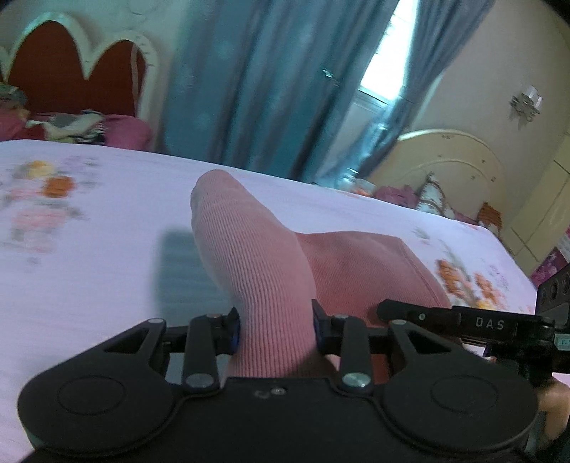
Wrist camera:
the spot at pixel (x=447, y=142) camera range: 133 cm
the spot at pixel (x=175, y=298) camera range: 26 cm
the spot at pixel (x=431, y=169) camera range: 145 cm
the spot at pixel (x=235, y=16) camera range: 78 cm
